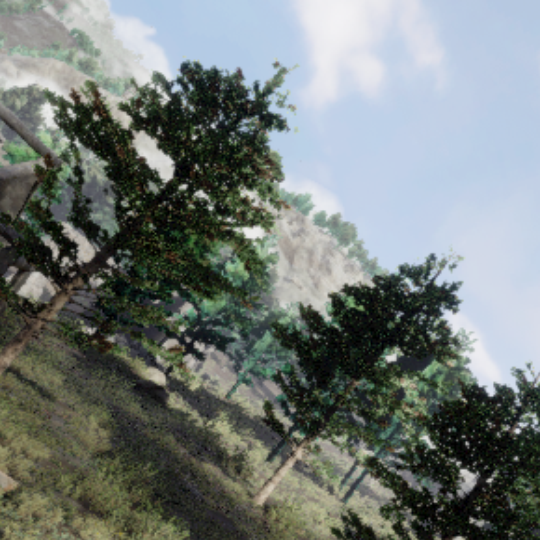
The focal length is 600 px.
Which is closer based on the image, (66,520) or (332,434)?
(66,520)

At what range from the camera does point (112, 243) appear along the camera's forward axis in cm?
1523

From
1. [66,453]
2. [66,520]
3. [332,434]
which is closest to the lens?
[66,520]

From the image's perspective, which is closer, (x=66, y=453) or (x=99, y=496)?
(x=99, y=496)

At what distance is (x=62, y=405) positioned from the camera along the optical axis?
18.7m

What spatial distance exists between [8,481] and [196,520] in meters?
5.91

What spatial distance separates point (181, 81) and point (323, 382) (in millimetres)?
11787

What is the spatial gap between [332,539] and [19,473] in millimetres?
14012

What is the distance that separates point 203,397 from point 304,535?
717 inches

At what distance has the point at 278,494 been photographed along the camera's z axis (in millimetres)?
24074

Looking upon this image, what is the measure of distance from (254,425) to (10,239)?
75.7 ft

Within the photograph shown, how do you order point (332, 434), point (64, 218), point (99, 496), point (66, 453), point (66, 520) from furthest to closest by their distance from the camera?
point (64, 218) > point (332, 434) > point (66, 453) > point (99, 496) > point (66, 520)

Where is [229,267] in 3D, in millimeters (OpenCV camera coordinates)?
(-2128, -2, 37620)

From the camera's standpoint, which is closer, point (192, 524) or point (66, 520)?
point (66, 520)

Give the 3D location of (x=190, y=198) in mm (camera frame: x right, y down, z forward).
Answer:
(-1792, -1689, 15276)

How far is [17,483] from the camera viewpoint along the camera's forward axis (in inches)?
455

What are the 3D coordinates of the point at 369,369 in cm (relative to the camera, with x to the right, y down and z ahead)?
(348, 343, 1966)

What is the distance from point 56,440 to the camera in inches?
578

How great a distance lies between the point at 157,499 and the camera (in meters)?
14.7

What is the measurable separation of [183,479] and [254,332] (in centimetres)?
2959

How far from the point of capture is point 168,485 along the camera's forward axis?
1657cm

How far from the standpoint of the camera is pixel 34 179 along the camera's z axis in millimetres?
24852

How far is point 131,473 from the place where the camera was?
14678 mm
